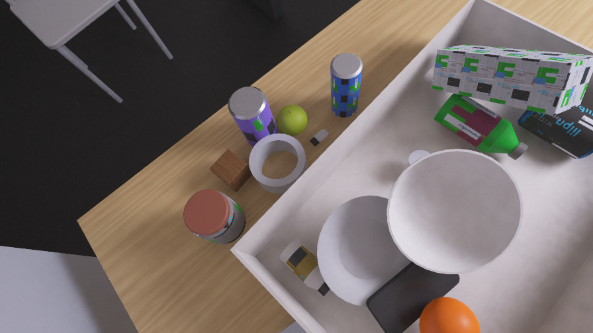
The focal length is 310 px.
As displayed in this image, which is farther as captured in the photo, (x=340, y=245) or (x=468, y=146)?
(x=468, y=146)

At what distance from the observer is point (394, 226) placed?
441mm

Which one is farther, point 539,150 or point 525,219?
point 539,150

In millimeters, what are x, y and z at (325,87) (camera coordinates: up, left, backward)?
(167, -62, -657)

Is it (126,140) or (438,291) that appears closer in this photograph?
(438,291)

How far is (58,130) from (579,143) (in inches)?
85.67

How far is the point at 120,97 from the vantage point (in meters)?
1.769

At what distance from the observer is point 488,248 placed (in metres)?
0.424

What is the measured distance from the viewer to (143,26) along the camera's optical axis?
1.949 metres

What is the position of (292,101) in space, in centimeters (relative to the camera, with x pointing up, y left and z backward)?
(13.7, 0.9, -65.5)

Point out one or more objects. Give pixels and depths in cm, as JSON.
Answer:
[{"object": "cube", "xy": [231, 170], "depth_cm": 55.8}, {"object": "phone", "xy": [408, 296], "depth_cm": 45.2}, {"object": "bottle", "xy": [304, 265], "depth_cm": 49.0}, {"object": "bowl", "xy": [455, 211], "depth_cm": 46.2}]

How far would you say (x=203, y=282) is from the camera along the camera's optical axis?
0.544 metres

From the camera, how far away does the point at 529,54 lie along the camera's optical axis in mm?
455

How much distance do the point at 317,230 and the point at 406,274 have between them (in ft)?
0.533

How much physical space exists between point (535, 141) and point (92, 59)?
2.226 metres

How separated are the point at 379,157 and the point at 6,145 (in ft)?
6.980

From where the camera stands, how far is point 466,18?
1.936ft

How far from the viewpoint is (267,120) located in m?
0.551
